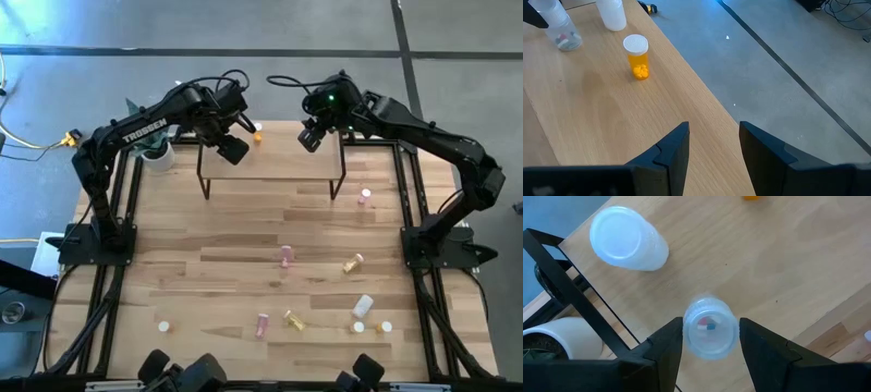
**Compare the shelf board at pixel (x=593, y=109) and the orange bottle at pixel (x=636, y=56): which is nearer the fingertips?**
That would be the orange bottle.

